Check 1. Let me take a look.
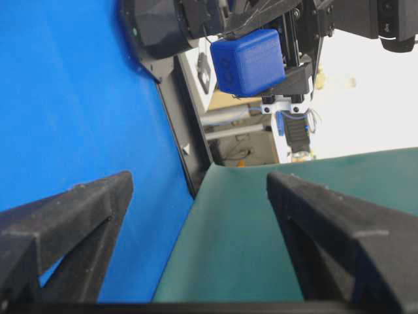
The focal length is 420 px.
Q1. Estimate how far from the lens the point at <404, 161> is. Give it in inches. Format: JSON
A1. {"value_in": 33.9}

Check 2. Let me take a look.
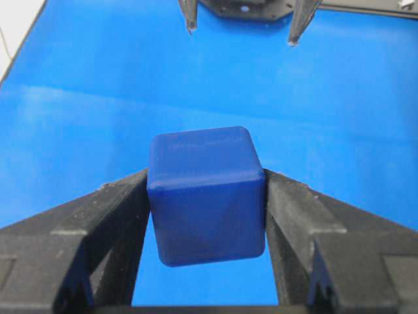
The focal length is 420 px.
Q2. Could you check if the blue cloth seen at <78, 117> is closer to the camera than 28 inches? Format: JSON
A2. {"value": true}

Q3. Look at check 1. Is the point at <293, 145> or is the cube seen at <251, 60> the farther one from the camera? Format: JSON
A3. {"value": "point at <293, 145>"}

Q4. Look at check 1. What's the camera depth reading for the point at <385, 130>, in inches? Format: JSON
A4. {"value_in": 122.9}

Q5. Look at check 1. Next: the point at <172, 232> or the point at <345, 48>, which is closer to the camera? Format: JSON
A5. {"value": "point at <172, 232>"}

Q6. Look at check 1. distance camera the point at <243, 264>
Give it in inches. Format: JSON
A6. {"value_in": 27.4}

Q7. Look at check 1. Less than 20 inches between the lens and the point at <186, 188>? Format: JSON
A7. {"value": false}

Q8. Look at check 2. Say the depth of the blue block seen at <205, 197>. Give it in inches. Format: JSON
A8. {"value_in": 5.2}

